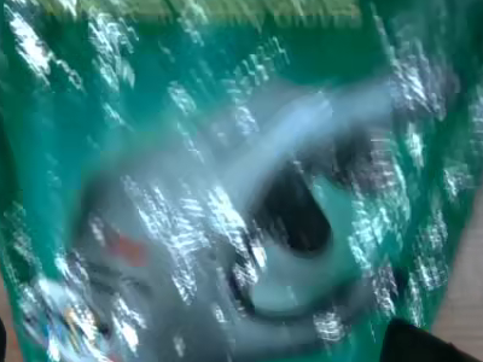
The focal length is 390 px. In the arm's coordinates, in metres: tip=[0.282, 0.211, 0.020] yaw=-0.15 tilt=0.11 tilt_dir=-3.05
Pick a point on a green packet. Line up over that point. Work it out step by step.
Green packet: at (233, 129)
Where the gripper would land: (199, 289)
Gap right in the picture ≈ 0.008 m
Gap up in the picture ≈ 0.046 m
Picture right, in the arm's axes = (cos(yaw), sin(yaw)) = (cos(-0.15), sin(-0.15)) = (0.989, -0.149)
Picture up, in the arm's axes = (-sin(yaw), cos(yaw)) = (0.149, 0.989)
Move = gap right × picture right + gap up × picture up = 0.008 × (0.989, -0.149) + 0.046 × (0.149, 0.989) = (0.015, 0.044) m
New position = tip + move = (0.282, 0.211) + (0.015, 0.044) = (0.297, 0.255) m
Length of the move = √(0.015² + 0.044²) = 0.046 m
Lined up to begin with (within 0.02 m)? 0.046 ≥ 0.02, so no
